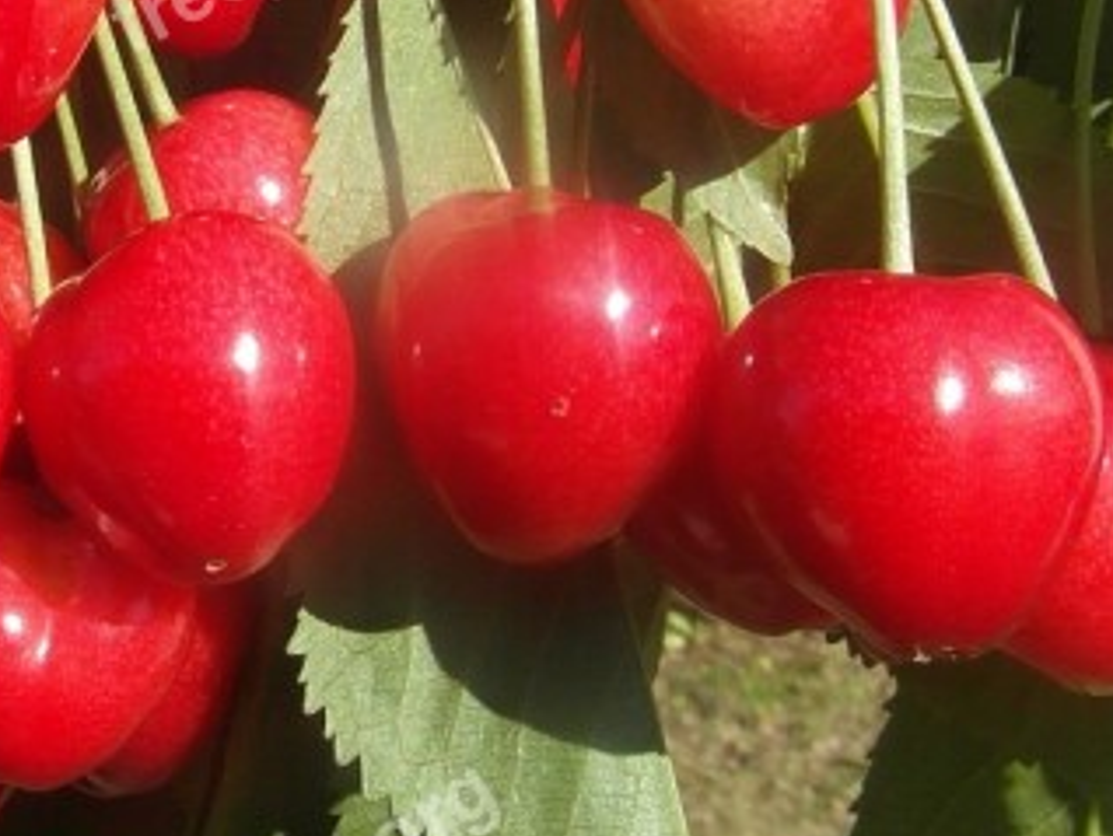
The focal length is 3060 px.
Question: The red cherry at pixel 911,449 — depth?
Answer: 6.8 inches.

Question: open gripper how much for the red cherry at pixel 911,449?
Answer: 0.9 inches.

